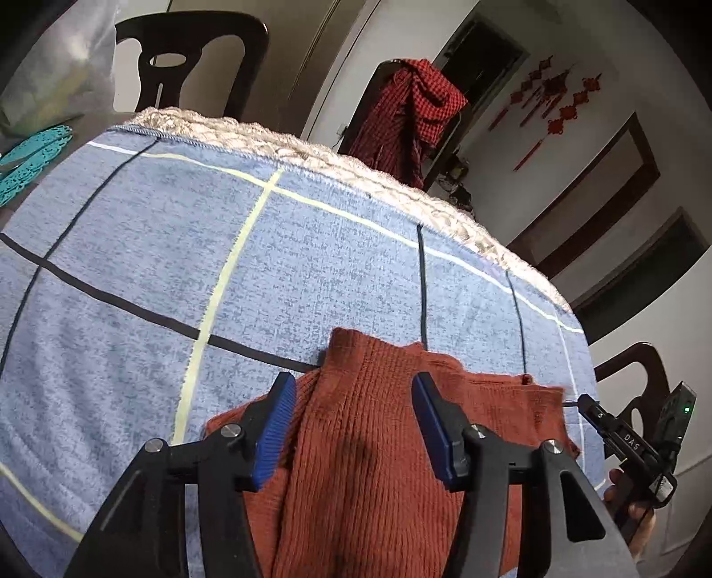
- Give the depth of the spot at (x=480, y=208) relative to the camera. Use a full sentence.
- The depth of the spot at (x=480, y=208) is 235.1 cm.
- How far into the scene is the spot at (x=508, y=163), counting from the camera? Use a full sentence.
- From the lens, the spot at (x=508, y=163) is about 202.1 cm away.
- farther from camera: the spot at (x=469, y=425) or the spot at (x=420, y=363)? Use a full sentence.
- Of the spot at (x=469, y=425) and the spot at (x=420, y=363), the one farther from the camera is the spot at (x=420, y=363).
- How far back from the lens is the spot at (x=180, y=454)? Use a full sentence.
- Measured from the camera, the spot at (x=180, y=454) is 6.4 cm away.
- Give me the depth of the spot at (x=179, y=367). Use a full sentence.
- The spot at (x=179, y=367) is at a depth of 13.3 cm.
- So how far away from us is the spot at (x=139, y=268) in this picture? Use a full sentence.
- The camera's distance to the spot at (x=139, y=268) comes out to 14.5 cm.
